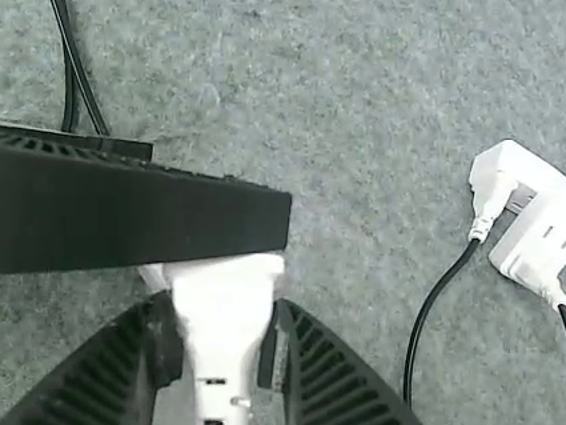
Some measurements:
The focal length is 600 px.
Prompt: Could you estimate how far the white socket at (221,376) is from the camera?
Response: 12.2cm

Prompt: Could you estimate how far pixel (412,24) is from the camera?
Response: 37.2cm

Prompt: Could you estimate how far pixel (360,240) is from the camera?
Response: 31.6cm

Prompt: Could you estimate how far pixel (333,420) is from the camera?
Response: 9.6cm

